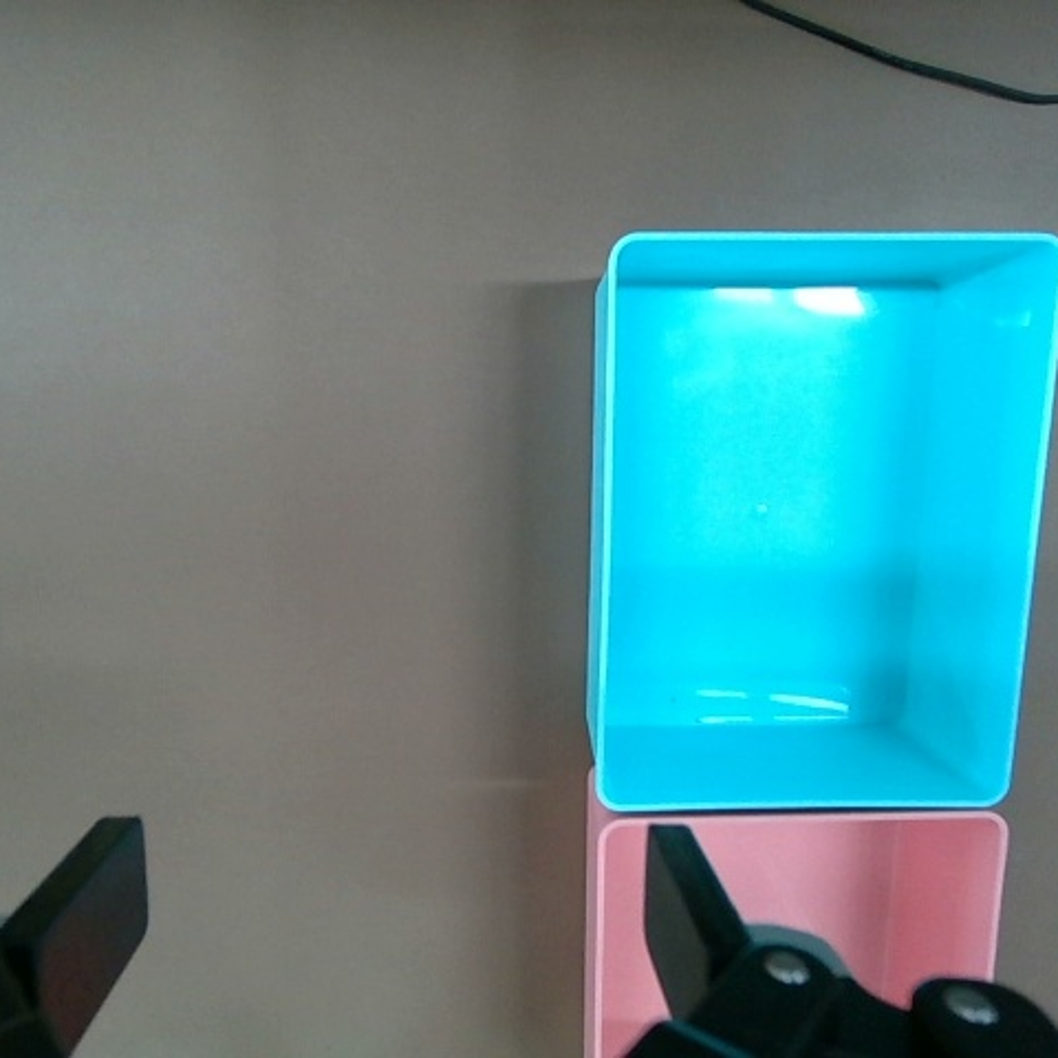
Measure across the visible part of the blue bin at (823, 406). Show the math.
Actual size ≈ 24.4 cm
Opposite edges: (594, 516), (1037, 527)
Size in pixels = sqrt((1037 - 594)^2 + (527 - 516)^2) = 443 px
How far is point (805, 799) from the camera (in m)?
0.49
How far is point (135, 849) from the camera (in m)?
0.15
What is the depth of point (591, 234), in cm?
53.4
